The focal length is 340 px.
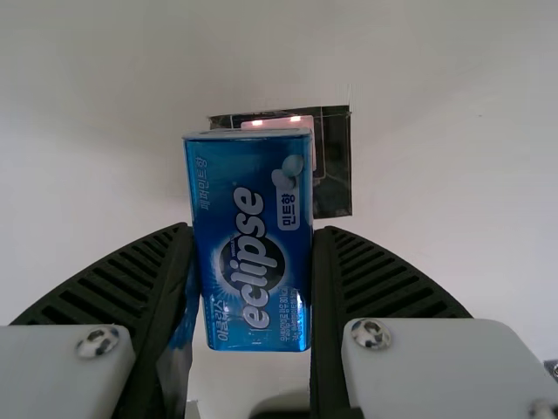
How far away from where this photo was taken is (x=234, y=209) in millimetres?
104

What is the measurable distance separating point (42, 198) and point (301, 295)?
5.95 inches

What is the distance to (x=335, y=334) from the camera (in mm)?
74

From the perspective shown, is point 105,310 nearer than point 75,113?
Yes

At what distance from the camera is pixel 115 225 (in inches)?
7.27

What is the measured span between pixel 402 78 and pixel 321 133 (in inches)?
1.85

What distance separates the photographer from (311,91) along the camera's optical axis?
16.5 centimetres

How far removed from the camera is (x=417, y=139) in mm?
175

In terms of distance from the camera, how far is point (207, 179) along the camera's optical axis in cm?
10.2

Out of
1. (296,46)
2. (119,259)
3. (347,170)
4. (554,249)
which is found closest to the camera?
(119,259)

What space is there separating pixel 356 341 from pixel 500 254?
18.0 centimetres

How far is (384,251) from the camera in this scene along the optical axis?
0.104m

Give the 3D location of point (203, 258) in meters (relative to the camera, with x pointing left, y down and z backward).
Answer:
(0.024, 0.018, -0.110)

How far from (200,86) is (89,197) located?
0.083 metres

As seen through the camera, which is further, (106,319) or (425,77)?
(425,77)

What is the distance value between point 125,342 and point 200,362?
0.174 m

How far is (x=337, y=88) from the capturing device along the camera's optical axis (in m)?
0.165

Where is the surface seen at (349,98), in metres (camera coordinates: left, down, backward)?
(-0.034, -0.052, -0.167)

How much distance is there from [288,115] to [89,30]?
0.098 metres

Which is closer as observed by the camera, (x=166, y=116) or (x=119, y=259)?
(x=119, y=259)

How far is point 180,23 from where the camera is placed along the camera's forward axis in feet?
0.500

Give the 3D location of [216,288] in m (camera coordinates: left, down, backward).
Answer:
(0.021, 0.028, -0.113)

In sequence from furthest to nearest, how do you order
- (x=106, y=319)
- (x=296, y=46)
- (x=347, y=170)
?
(x=347, y=170), (x=296, y=46), (x=106, y=319)
